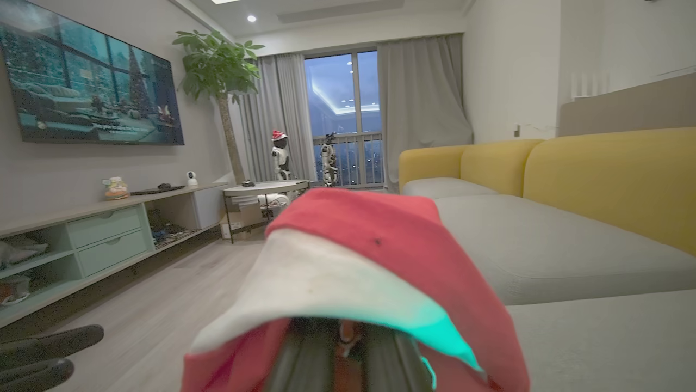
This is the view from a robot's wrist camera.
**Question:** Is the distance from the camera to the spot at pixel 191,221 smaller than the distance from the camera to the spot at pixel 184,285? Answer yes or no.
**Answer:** no

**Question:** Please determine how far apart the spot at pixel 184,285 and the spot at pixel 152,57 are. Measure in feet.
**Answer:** around 5.8 ft

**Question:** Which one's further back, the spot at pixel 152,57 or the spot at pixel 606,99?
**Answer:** the spot at pixel 152,57

